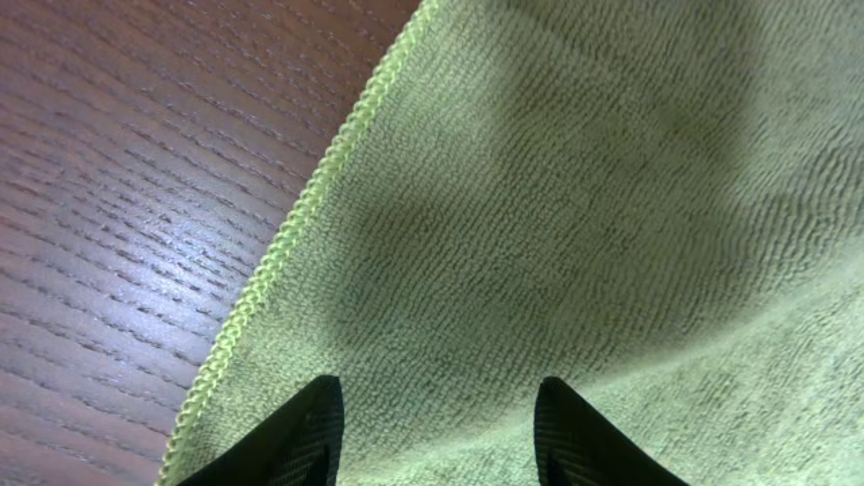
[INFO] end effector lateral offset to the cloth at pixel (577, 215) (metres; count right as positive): 0.039
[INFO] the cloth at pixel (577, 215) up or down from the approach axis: up
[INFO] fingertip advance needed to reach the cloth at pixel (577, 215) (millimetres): 38
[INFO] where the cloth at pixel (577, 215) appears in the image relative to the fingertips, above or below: above
